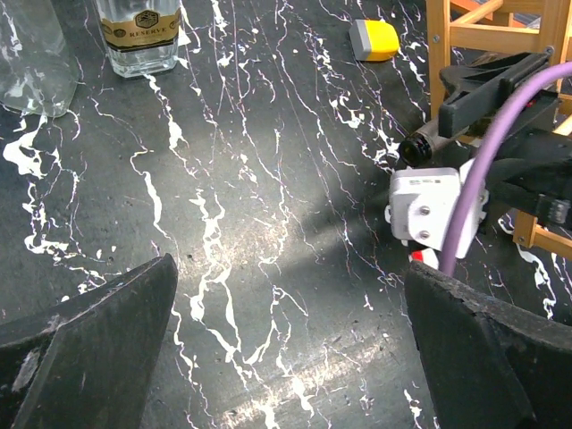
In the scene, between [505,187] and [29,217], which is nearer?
[505,187]

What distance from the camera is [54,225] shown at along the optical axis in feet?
1.04

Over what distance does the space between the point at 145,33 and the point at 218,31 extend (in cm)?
11.1

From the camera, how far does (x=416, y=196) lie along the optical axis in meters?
0.24

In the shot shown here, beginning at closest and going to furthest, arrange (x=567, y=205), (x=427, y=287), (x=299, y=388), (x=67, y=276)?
(x=427, y=287) < (x=567, y=205) < (x=67, y=276) < (x=299, y=388)

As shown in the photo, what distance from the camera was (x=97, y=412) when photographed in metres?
0.09

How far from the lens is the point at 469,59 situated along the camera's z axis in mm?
500

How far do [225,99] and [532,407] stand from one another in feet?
1.22

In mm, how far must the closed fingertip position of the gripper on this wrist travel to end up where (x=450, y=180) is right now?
148

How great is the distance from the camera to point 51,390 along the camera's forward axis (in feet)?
0.25

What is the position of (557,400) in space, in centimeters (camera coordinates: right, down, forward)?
(4.5, 3.1, 6.2)

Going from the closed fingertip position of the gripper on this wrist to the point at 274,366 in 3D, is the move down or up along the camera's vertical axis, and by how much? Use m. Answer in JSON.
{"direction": "down", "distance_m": 0.113}

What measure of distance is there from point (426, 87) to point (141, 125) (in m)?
0.33

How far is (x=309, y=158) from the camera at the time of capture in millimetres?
398

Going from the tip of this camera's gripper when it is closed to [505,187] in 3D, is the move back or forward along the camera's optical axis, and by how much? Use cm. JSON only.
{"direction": "forward", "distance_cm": 11.0}

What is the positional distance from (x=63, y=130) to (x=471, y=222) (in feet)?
1.13

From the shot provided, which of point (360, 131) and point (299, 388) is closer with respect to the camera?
point (299, 388)

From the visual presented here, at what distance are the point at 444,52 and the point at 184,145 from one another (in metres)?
0.27

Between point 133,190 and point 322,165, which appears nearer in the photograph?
point 133,190

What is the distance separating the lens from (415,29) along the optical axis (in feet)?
1.61

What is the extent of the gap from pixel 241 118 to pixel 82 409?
335 mm

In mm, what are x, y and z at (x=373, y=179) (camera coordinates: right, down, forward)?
(93, -38, 412)

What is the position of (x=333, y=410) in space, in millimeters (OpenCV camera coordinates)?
(42, 173, 336)

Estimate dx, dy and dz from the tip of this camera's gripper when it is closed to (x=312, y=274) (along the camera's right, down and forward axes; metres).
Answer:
(0.025, 0.038, 0.216)

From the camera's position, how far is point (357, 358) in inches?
13.95

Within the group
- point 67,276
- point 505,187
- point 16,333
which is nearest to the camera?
point 16,333

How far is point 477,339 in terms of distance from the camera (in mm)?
88
